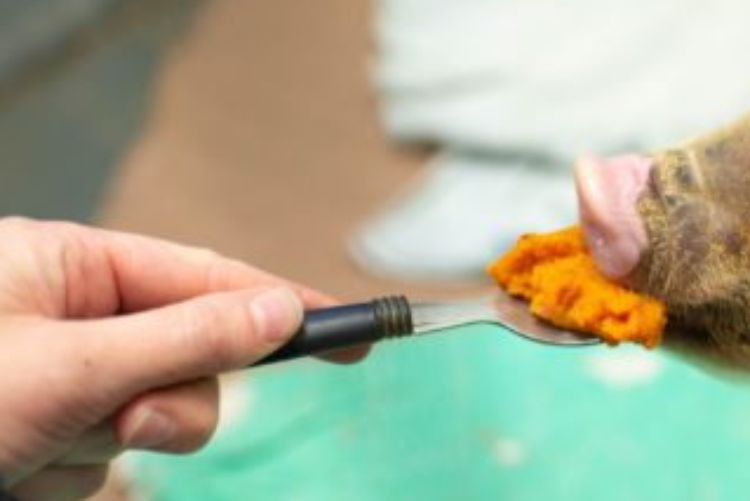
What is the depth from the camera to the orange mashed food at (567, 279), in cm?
58.7
